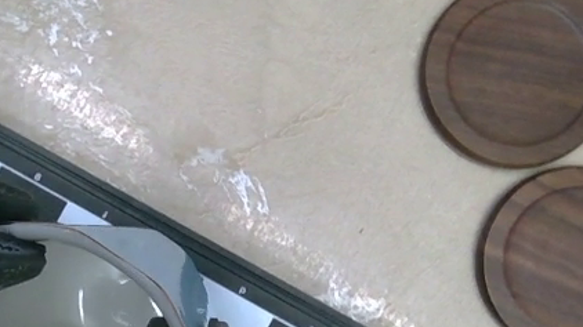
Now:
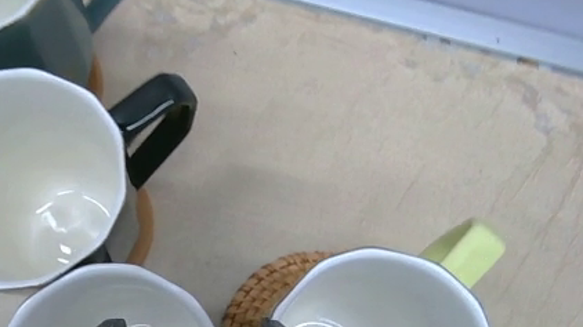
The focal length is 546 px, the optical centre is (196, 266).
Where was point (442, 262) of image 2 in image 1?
out of view
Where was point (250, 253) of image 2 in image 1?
out of view
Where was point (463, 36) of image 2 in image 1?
out of view
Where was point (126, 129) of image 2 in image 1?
out of view
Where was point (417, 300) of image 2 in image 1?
out of view
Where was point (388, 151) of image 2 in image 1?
out of view
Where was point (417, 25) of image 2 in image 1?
out of view
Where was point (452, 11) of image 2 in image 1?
out of view
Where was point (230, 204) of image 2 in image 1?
out of view
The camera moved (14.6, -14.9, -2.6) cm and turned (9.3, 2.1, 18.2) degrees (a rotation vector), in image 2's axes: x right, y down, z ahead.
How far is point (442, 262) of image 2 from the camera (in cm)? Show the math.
Match in image 1: out of view, so can't triangulate
Depth by eye ≈ 20.5 cm
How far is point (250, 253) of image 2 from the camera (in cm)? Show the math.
Match in image 1: out of view, so can't triangulate
Depth by eye ≈ 31.2 cm
